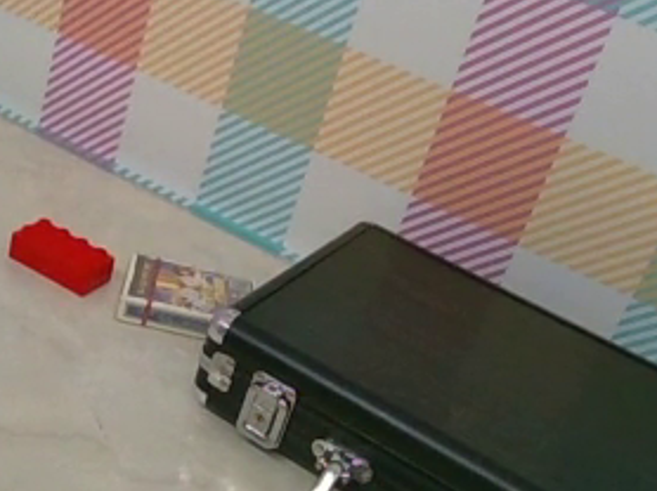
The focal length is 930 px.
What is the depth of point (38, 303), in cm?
59.1
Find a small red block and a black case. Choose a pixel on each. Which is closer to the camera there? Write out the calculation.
Small red block: pixel (50, 249), depth ≈ 61.5 cm
Black case: pixel (549, 456), depth ≈ 48.0 cm
Compare the depths: 48.0 < 61.5
Closer: black case
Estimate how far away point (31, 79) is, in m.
0.846
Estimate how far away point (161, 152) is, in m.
0.804
